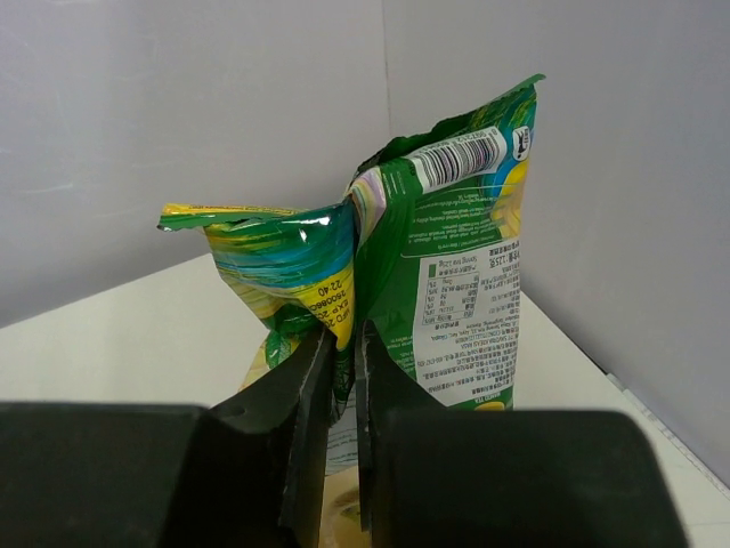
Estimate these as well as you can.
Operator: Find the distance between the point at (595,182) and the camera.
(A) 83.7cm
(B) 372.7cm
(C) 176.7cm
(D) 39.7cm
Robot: D
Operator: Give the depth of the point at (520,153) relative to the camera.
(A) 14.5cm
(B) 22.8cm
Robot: A
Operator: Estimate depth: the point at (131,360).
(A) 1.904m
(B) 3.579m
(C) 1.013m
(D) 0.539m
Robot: D
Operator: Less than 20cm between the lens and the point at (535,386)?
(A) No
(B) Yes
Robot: A
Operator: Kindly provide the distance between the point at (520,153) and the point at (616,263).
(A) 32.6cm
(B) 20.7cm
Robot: A
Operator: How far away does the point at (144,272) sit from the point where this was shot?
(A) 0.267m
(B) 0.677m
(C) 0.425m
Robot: B
